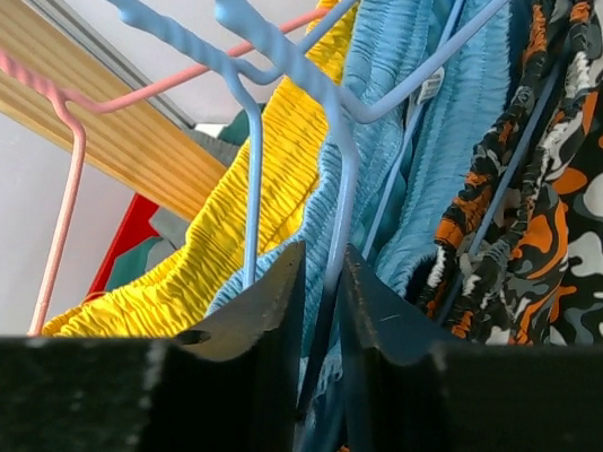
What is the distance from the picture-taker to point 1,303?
2.333 feet

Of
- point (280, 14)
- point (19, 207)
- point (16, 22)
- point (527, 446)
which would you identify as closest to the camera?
point (527, 446)

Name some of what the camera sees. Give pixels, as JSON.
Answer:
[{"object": "pink hanger", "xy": [66, 210]}, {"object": "blue hanger", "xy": [343, 153]}, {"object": "light blue shorts", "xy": [382, 52]}]

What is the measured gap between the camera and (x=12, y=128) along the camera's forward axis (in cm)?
70.3

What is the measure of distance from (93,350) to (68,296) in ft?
2.853

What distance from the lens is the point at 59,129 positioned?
226mm

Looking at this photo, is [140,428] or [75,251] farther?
[75,251]

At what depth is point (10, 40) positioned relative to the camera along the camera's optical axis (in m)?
0.206

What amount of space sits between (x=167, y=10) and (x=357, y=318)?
573 millimetres

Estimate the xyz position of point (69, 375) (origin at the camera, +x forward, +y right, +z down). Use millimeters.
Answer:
(33, -17, 11)

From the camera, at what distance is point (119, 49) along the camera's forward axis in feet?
2.162

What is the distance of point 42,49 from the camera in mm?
217

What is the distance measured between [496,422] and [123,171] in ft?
0.850

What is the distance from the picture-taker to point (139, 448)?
3.2 centimetres

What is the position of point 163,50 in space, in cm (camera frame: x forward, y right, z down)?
(62.5, -19.5, -24.8)

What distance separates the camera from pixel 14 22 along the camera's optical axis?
20.6cm

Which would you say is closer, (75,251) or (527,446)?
(527,446)

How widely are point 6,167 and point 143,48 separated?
0.966ft
